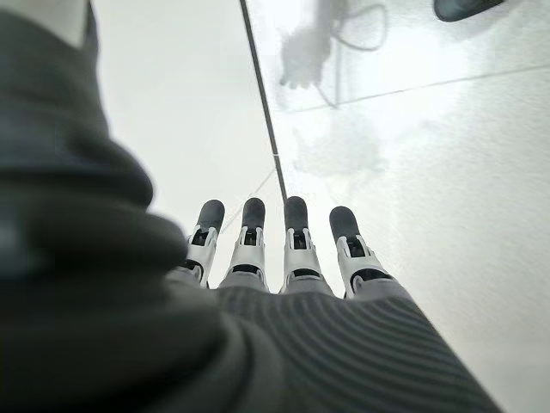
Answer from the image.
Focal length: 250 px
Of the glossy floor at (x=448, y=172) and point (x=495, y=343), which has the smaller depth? the glossy floor at (x=448, y=172)
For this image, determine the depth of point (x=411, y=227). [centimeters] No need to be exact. 56 centimeters
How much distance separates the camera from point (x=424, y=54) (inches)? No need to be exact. 17 inches
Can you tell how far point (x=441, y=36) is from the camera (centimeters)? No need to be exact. 42 centimeters
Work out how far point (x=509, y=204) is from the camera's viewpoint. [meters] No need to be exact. 0.49 meters
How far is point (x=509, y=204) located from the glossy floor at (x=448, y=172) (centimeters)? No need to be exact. 13 centimeters
